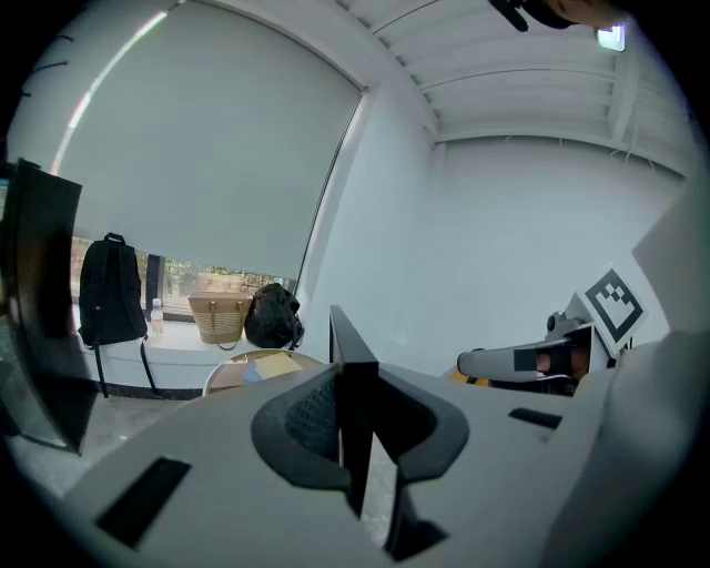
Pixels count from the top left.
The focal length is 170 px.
> Which has more distance from the camera: the spot at 257,243 or the spot at 472,361?
That's the spot at 257,243.
> Which has more distance from the camera: the spot at 426,224 or the spot at 332,234?
That's the spot at 426,224.
> Which has more distance from the camera: the spot at 369,142 or the spot at 443,230?
That's the spot at 443,230.
